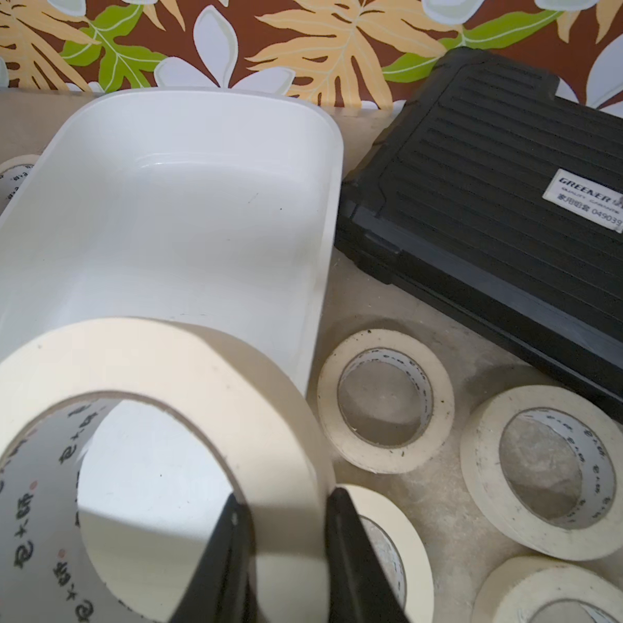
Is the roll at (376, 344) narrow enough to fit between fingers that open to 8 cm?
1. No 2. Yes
1. No
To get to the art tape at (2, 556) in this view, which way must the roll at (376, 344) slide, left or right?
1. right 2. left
2. left
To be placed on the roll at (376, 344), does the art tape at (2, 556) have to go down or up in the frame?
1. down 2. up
2. up
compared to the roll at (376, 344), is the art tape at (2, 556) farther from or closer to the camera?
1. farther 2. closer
2. closer
